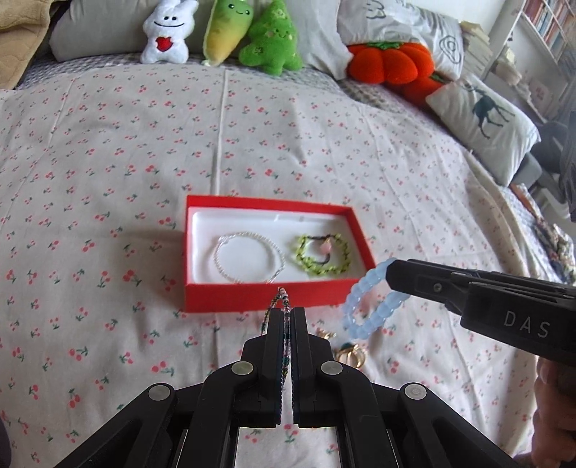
- Along the camera's optical axis, how much farther is the deer pillow @ [486, 118] than the point at [396, 241] in centimetres? Digits only.
= 25.1
